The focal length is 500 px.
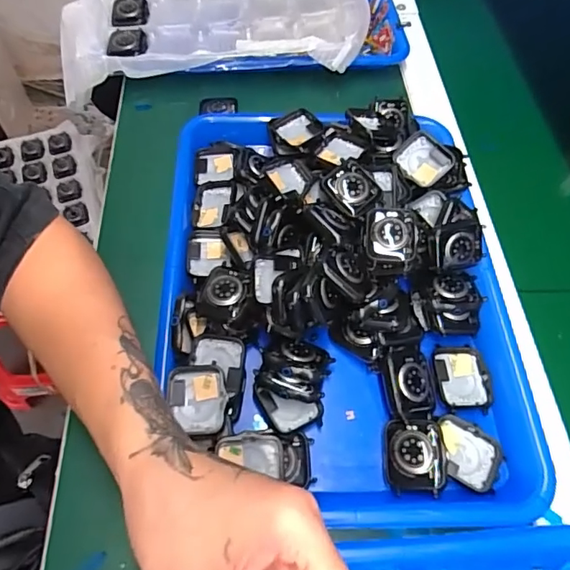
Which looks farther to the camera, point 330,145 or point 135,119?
point 135,119

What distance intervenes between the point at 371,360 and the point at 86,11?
44.7 centimetres

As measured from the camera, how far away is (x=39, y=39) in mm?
1233

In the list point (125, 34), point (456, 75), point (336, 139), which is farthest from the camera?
point (456, 75)

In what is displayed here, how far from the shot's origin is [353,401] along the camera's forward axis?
14.28 inches

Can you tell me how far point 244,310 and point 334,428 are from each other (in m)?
0.10

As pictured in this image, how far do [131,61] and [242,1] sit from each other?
145mm

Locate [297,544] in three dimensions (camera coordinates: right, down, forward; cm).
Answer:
(0.5, 10.6, 22.2)

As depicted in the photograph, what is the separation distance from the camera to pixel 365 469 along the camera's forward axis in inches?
13.56

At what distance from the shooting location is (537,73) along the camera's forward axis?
755 mm

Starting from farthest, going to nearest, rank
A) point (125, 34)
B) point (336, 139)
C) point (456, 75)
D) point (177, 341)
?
1. point (456, 75)
2. point (125, 34)
3. point (336, 139)
4. point (177, 341)

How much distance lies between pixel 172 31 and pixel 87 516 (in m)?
0.43

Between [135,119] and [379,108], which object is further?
[135,119]

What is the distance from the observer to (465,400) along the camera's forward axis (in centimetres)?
36.3

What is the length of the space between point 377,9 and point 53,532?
570 millimetres

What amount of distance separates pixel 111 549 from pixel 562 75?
83.7 centimetres

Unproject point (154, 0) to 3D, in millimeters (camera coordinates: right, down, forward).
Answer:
(-141, -308, 500)

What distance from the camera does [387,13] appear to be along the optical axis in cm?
52.9

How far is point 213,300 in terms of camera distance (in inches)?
13.79

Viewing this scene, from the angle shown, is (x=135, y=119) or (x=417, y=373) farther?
(x=135, y=119)

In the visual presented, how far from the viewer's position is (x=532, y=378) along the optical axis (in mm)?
404

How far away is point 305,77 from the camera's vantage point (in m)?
0.51

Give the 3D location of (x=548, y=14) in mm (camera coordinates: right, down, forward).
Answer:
(363, -376, 665)
